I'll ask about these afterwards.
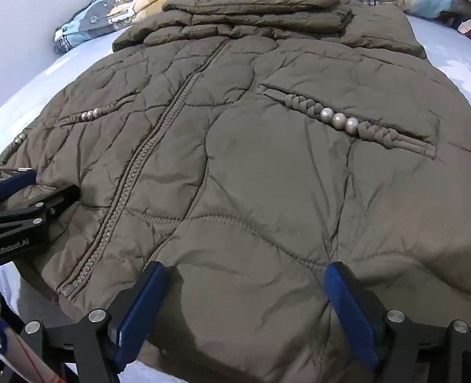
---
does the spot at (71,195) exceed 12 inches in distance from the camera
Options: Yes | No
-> No
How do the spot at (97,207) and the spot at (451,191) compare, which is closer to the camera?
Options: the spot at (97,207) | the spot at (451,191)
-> the spot at (451,191)
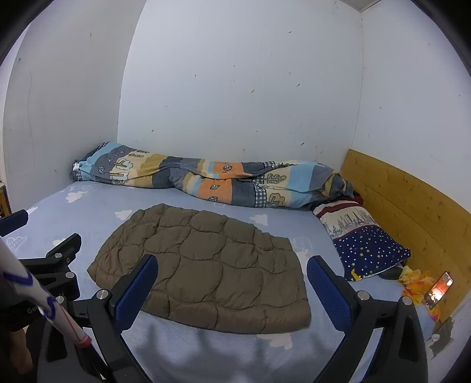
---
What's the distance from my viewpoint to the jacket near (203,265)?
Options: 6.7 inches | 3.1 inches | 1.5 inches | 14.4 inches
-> 14.4 inches
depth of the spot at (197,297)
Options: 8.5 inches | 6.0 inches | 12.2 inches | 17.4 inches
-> 12.2 inches
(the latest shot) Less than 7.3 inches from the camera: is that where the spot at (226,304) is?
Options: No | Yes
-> No
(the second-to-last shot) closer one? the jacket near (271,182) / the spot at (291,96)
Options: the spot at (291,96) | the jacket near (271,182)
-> the jacket near (271,182)
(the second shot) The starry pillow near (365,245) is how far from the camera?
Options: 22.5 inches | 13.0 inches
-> 22.5 inches
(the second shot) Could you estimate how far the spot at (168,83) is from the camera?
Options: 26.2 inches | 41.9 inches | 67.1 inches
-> 41.9 inches
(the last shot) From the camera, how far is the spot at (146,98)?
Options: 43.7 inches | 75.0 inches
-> 43.7 inches
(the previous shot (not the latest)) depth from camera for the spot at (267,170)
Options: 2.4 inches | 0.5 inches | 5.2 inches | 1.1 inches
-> 5.2 inches
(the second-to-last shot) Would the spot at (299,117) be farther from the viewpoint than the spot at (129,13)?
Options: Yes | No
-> No
